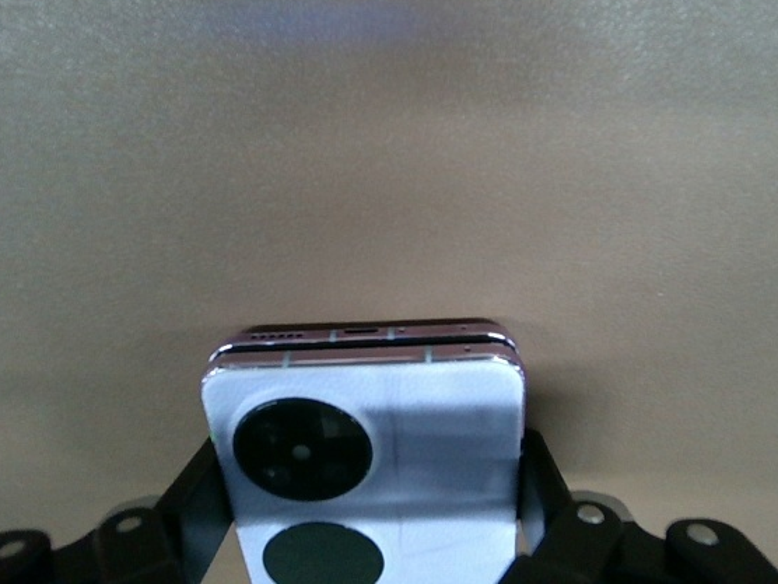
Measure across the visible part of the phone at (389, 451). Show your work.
Actual span ~ 7.1 cm
Edges: (217, 451), (519, 451)
Span in the image = 519 - 217 = 302 px
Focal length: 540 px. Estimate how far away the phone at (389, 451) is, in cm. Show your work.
Depth = focal length * actual span / span in the image = 540 * 7.1 / 302 = 12.7 cm
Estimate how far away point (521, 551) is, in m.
0.157
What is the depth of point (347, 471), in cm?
12.8
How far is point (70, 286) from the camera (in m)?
0.129
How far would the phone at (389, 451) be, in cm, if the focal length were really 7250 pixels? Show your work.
Depth = focal length * actual span / span in the image = 7250 * 7.1 / 302 = 170.4 cm
